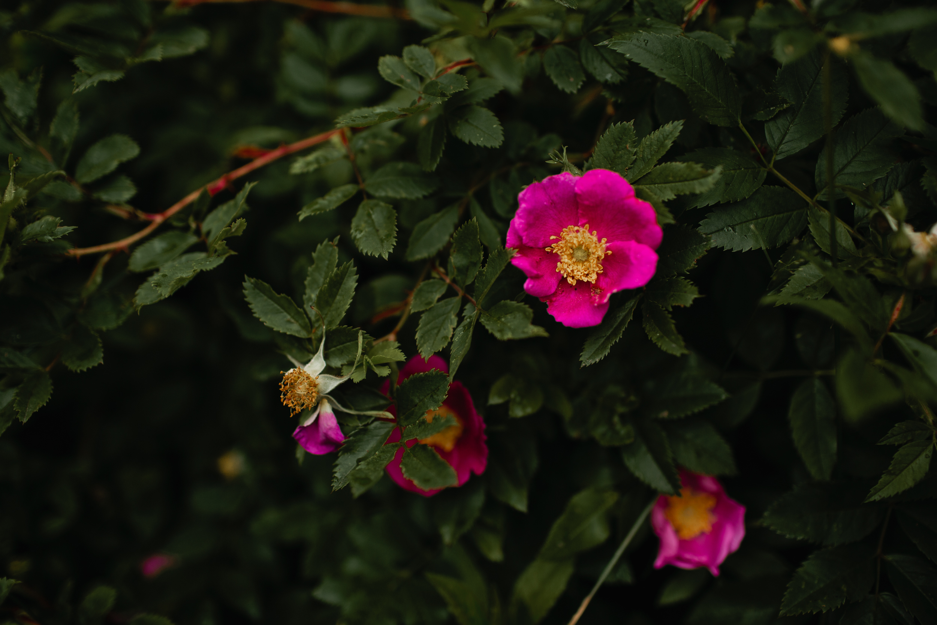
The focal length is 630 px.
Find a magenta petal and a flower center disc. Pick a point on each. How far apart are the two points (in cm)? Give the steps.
Magenta petal: at (615, 209), depth ≈ 17.5 cm
Flower center disc: at (579, 254), depth ≈ 18.7 cm
Difference in the image plane ≈ 1.4 cm
Depth difference = 18.7 − 17.5 = 1.2 cm
Total distance = √(difference in the image plane² + depth difference²) = √(1.4² + 1.2²) = 1.8 cm
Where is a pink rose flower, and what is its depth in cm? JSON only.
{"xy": [584, 243], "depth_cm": 18.5}
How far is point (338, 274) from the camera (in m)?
0.195
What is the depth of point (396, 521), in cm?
26.6
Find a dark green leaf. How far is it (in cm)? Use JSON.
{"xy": [687, 72], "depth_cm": 18.6}
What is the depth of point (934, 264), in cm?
15.8
